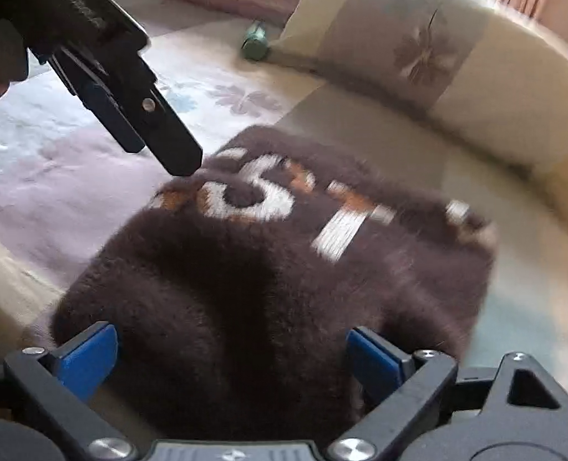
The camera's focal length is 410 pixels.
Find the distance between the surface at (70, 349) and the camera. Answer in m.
Roughly 0.104m.

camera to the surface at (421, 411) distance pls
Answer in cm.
The depth is 7.2cm.

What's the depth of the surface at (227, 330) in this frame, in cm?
Somewhere near 21.8cm.

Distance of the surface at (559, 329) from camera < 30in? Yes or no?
yes

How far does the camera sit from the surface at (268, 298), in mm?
224mm, roughly.

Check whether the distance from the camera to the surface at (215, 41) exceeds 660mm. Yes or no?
yes

